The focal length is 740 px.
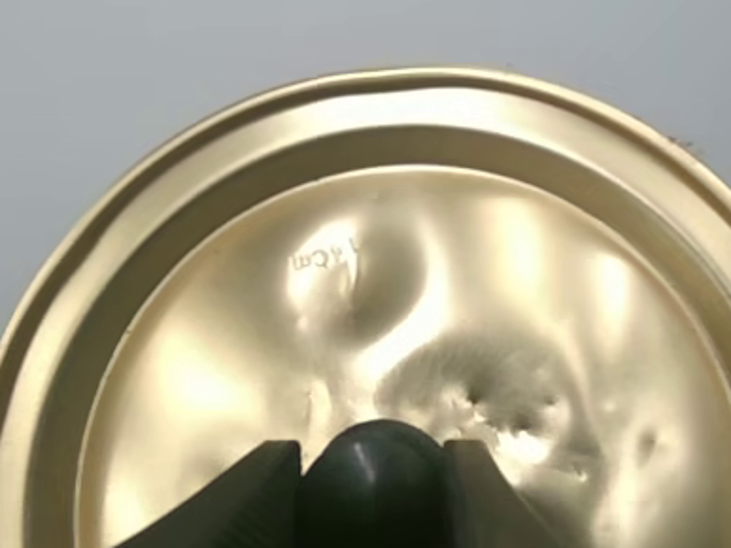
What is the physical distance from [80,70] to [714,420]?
36.8cm

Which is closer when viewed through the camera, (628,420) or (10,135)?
(628,420)

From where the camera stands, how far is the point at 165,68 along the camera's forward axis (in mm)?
401

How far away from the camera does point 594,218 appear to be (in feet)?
0.469

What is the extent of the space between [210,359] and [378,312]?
0.116 feet

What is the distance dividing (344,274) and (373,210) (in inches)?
0.57

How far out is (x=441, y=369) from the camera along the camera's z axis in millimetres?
140

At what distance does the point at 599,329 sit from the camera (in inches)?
5.44

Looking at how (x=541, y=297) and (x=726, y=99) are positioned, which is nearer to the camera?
(x=541, y=297)

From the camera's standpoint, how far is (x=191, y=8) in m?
0.395

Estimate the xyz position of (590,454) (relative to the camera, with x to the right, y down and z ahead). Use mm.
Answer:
(42, 34, 133)

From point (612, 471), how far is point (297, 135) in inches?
3.54

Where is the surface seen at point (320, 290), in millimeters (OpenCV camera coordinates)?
(-9, 3, 148)

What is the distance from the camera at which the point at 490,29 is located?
393 mm

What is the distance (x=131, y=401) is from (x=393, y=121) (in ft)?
0.256

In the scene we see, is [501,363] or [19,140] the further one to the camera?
[19,140]

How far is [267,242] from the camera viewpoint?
153 millimetres

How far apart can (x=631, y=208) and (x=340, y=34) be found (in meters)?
0.291

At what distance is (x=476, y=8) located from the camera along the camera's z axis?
0.392 meters

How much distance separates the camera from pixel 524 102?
0.470 ft

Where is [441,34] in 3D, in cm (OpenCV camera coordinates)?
(4.1, -12.9, 39.6)
